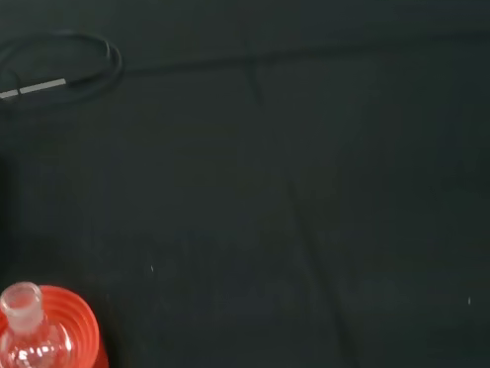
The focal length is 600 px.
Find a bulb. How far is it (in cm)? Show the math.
Pixel: (34, 349)
Edges: (3, 334), (68, 336)
Apparent size = sqrt((68 - 3)^2 + (336 - 334)^2) = 65 px
Physical size ≈ 4.4 cm
Distance = focal length * physical size / apparent size = 600 * 4.4 / 65 = 40.6 cm
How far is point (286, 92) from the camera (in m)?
0.679
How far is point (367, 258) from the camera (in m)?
0.516
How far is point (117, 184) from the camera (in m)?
0.590
